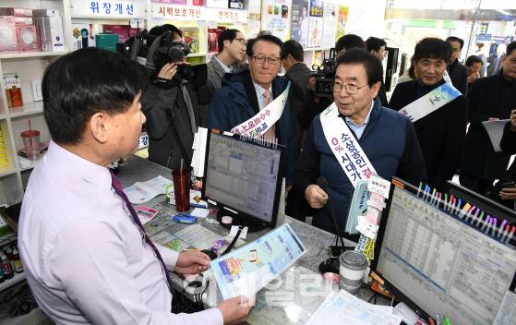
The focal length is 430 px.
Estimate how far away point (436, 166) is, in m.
2.436
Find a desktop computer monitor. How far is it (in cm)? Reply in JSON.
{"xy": [244, 178], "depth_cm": 163.2}
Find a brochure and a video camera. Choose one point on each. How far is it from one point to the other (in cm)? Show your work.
Brochure: pixel (258, 263), depth ~ 139.8 cm
Video camera: pixel (162, 56), depth ~ 216.8 cm
Difference in the image plane ~ 99.2 cm
Depth difference = 216.8 - 139.8 = 77.0 cm
Total distance = sqrt(difference in the image plane**2 + depth difference**2) = sqrt(99.2**2 + 77.0**2) = 125.6 cm
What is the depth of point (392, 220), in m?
1.249
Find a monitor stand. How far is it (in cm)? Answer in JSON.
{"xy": [239, 221], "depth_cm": 173.6}
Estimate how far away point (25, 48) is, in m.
2.397
